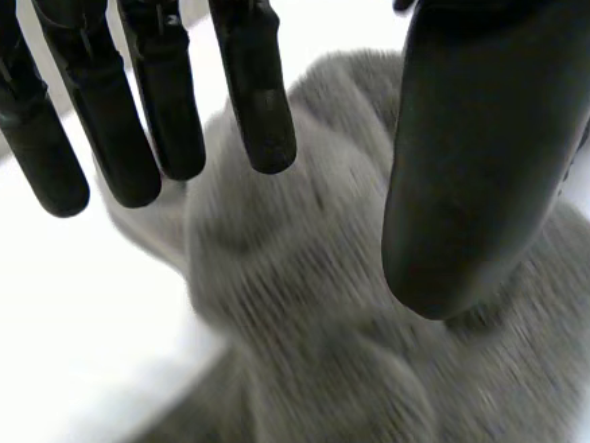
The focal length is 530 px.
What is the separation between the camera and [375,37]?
58.2 cm

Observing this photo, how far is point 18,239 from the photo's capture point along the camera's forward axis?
458 mm

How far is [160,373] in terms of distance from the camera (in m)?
0.289

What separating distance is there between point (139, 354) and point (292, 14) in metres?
0.597

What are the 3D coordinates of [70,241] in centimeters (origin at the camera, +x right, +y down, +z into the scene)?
(-18.5, 1.6, 42.1)

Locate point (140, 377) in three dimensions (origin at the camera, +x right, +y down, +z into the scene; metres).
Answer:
(-0.088, 0.089, 0.290)

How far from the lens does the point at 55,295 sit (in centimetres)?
37.0

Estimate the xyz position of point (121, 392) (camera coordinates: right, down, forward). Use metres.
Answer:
(-0.097, 0.096, 0.285)

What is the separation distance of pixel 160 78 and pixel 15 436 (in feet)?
0.811

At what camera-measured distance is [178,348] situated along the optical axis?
0.302 metres

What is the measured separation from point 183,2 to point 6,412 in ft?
2.575

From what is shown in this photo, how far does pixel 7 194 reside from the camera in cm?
55.3

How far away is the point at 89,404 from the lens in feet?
0.930

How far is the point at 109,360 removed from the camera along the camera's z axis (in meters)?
0.307

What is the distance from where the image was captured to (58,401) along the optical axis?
0.954 ft
